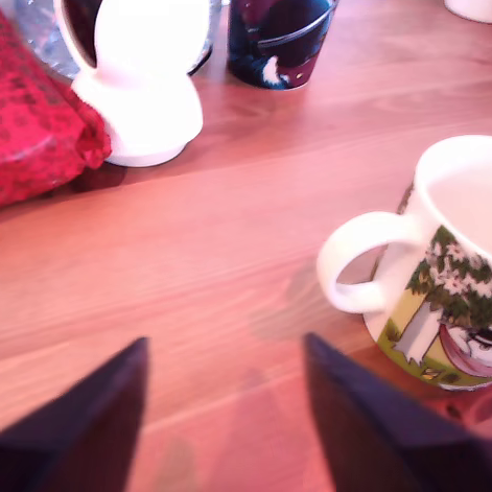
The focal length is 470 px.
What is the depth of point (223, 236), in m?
0.254
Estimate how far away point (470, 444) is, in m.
0.056
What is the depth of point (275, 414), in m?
0.191
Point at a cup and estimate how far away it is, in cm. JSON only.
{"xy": [447, 301], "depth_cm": 17.0}
